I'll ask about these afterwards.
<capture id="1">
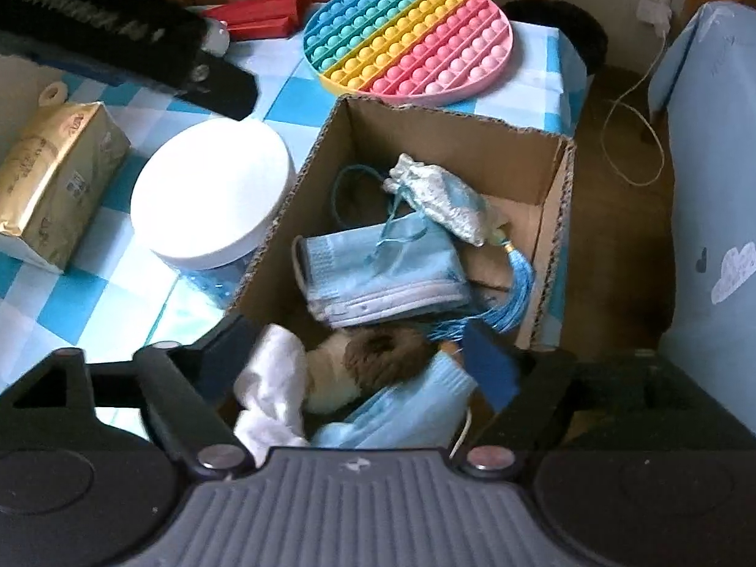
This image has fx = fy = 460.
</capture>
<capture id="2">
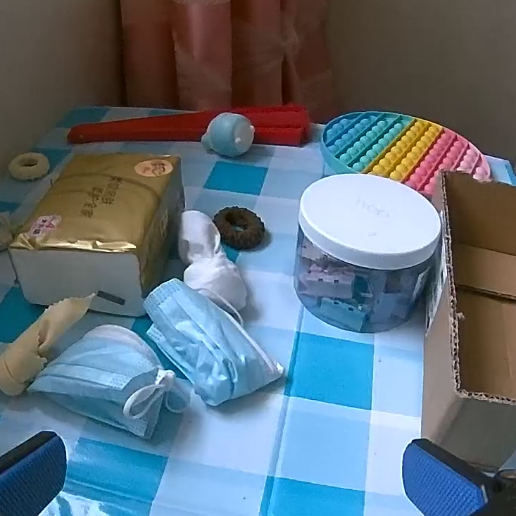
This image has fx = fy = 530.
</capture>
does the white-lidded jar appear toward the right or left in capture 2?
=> Right
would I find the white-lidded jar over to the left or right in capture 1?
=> Left
